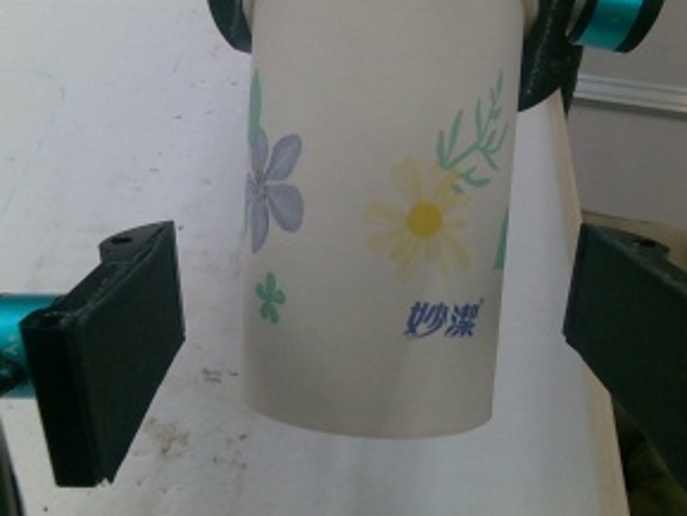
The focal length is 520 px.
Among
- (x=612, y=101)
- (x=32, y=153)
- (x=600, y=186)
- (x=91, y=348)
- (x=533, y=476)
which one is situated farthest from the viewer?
(x=612, y=101)

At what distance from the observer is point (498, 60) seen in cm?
9.4

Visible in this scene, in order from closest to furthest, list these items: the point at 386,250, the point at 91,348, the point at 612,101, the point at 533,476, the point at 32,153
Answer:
the point at 91,348, the point at 386,250, the point at 533,476, the point at 32,153, the point at 612,101

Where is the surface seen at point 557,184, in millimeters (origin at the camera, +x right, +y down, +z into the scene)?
(117, -41, 285)

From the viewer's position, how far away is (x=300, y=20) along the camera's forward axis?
91 mm

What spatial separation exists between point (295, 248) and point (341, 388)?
0.026 m

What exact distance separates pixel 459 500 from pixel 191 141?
0.766 feet

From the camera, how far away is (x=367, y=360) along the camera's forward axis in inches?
3.64

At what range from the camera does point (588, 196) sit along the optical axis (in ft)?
3.151

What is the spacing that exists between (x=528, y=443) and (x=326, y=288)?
0.536 feet

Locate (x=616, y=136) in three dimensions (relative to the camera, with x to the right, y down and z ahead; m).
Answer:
(0.542, -0.241, 1.031)

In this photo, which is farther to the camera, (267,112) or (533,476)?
(533,476)

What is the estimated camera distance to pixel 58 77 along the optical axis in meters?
0.331

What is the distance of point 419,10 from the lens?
0.287 feet

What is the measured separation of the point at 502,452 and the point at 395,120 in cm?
17.2

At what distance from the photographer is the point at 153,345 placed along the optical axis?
9.2 cm

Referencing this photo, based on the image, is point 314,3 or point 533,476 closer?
point 314,3

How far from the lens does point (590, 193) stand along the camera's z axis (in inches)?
37.90

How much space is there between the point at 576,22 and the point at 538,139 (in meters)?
0.201

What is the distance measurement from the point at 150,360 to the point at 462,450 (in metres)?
0.162

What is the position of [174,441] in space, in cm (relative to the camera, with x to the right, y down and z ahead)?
(-7.1, 7.7, 21.6)

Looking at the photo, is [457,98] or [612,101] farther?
[612,101]

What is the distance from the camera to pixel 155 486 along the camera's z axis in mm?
207
